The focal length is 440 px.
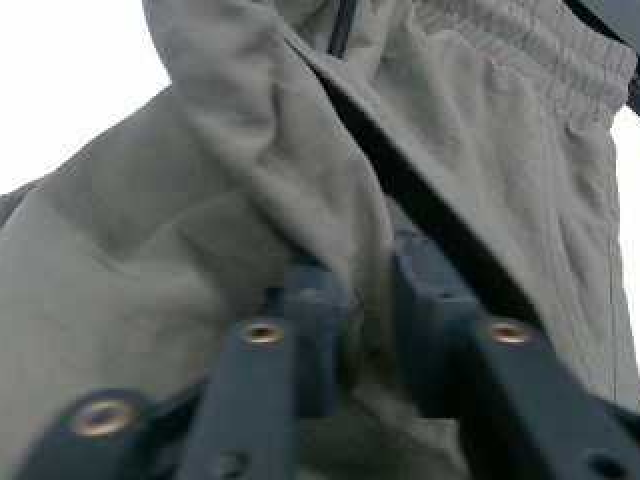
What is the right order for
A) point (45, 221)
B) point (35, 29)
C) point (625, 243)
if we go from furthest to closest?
point (625, 243) → point (35, 29) → point (45, 221)

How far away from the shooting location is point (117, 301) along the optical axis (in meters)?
0.11

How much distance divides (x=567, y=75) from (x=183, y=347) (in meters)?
0.22

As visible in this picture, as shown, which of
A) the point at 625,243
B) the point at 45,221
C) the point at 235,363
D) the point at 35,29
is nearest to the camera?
the point at 235,363

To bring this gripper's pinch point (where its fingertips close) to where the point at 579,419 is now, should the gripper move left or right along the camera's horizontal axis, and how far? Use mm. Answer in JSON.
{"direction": "right", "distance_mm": 22}

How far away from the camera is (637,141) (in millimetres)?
312

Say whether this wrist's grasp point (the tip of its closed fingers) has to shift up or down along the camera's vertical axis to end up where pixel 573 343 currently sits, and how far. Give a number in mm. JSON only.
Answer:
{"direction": "down", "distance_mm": 32}

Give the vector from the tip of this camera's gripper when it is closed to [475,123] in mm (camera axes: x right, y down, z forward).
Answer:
(65, -64, 94)

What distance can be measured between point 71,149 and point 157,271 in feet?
0.24

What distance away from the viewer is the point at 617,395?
0.538 ft

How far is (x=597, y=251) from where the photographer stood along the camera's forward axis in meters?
0.19

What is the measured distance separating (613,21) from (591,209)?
1486 millimetres

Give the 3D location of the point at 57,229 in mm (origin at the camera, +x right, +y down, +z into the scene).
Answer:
(-74, -3, 122)

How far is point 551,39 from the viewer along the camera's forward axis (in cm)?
21.5

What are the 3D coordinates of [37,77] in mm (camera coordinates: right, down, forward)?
(-108, -62, 165)

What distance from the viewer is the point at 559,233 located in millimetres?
192

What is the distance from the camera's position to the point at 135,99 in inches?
7.05

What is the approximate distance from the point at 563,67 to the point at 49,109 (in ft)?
0.77

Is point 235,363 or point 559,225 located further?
point 559,225

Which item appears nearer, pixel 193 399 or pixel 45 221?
pixel 193 399

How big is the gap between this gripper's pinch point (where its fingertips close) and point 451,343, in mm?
40

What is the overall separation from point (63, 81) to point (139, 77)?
2.9 centimetres

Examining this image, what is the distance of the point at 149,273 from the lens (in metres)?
0.12

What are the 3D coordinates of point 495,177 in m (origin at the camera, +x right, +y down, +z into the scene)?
(0.080, -0.029, 0.198)

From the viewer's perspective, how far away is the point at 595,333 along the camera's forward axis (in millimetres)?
174

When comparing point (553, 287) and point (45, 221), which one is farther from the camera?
point (553, 287)

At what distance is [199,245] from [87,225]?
0.03 m
